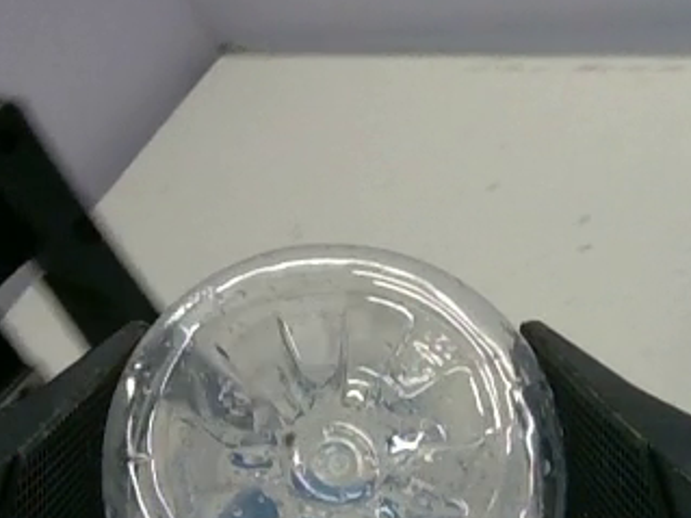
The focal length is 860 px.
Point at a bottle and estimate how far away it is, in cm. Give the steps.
Pixel: (336, 469)
Endpoints: (105, 486), (562, 486)
Size in pixels = 562 - 105 = 457 px
True size ≈ 6.1 cm
Depth = focal length * true size / size in pixels = 860 * 6.1 / 457 = 11.5 cm
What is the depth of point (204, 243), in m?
0.81
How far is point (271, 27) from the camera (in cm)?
102.0
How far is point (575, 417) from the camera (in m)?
0.11
